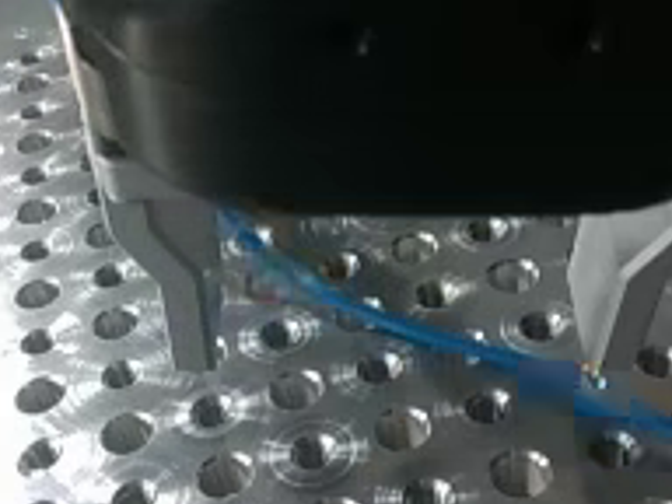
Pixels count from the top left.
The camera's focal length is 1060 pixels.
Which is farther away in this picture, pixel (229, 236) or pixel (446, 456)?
pixel (229, 236)
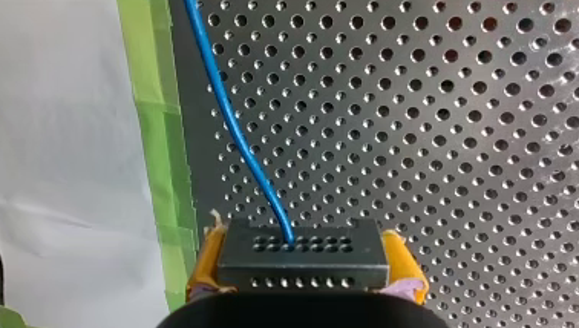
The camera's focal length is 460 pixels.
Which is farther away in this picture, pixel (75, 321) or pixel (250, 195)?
pixel (75, 321)
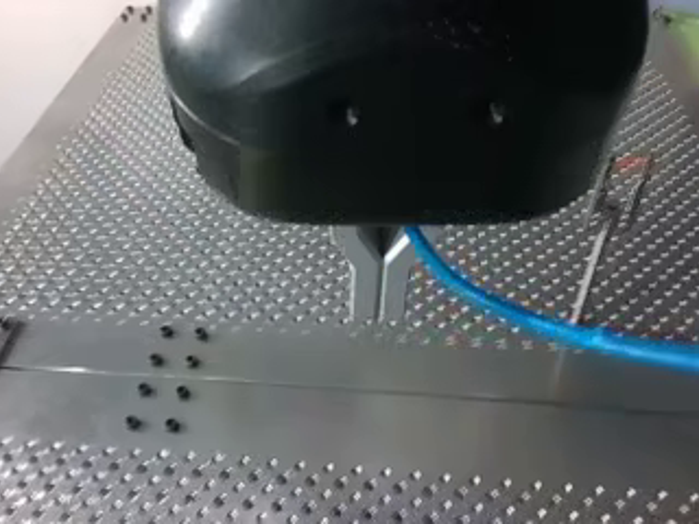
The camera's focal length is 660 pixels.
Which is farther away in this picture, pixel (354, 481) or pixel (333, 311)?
pixel (333, 311)
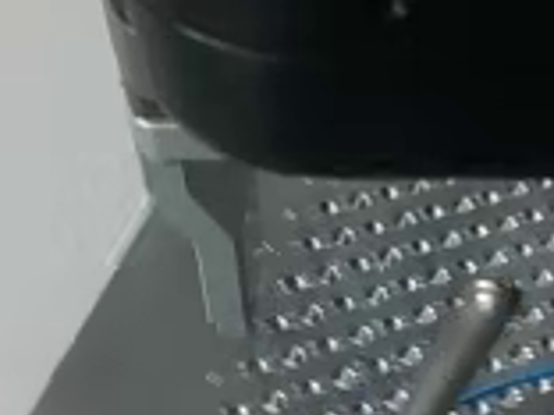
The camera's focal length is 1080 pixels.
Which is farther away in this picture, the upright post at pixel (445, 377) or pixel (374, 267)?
pixel (374, 267)
